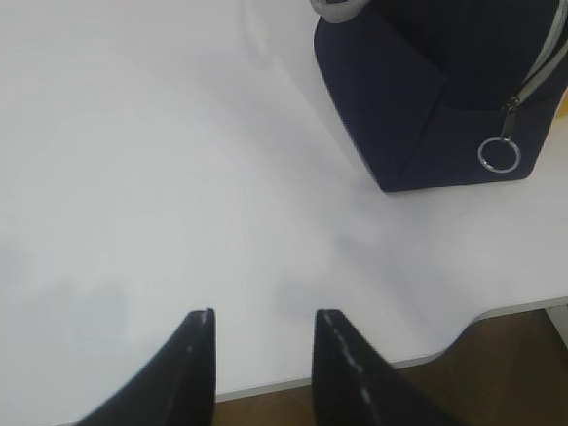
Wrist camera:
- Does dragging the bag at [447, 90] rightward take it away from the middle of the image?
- Yes.
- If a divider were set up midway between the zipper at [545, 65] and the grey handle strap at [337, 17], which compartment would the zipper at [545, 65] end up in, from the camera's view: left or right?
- Right.
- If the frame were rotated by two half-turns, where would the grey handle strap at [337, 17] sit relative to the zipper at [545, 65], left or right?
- Left.
